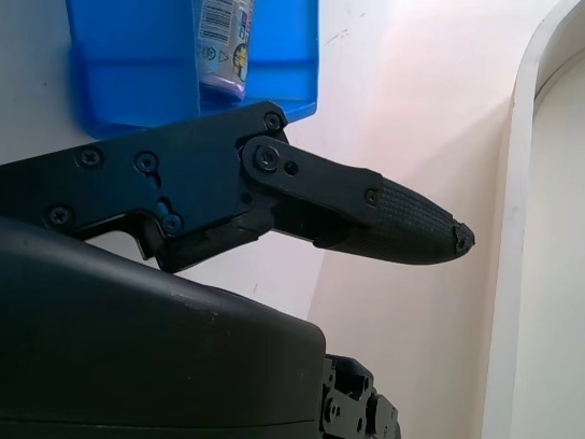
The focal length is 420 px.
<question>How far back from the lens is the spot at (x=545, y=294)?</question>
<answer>505mm</answer>
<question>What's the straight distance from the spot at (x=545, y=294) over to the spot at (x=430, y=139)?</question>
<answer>246mm</answer>
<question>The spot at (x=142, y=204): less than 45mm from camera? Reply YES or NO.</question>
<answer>NO</answer>
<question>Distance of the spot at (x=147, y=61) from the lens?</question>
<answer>182mm</answer>
